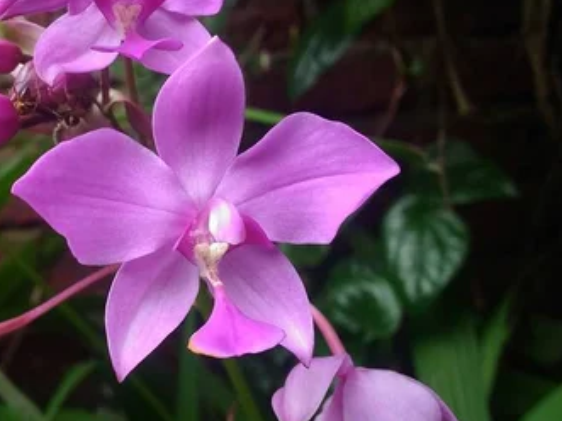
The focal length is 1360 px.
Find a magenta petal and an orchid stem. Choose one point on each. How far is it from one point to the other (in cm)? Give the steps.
Magenta petal: at (306, 179), depth ≈ 16.8 cm
Orchid stem: at (31, 313), depth ≈ 18.4 cm
Gap across the image ≈ 3.9 cm
Depth gap = 18.4 - 16.8 = 1.6 cm
Total distance = √(gap across the image² + depth gap²) = √(3.9² + 1.6²) = 4.2 cm
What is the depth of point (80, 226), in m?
0.161
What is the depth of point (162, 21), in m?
0.175
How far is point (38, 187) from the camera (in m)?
0.156
